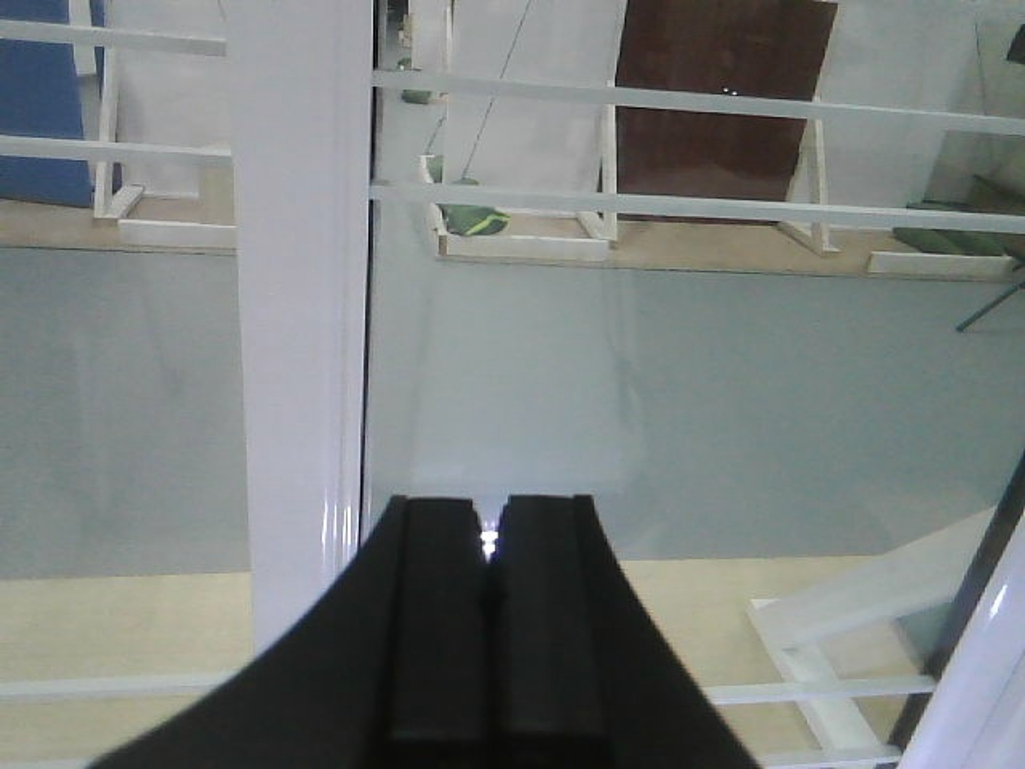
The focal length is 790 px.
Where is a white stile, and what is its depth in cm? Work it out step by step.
Position in the image: (303, 319)
Edge pixels: (241, 325), (364, 325)
Apparent size = 364 - 241 = 123 px
Actual size ≈ 7.8 cm
Distance = focal length × actual size / apparent size = 790 × 7.8 / 123 = 50.1 cm
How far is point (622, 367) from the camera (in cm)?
58.7
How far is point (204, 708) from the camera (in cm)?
7.3
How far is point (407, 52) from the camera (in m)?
0.45
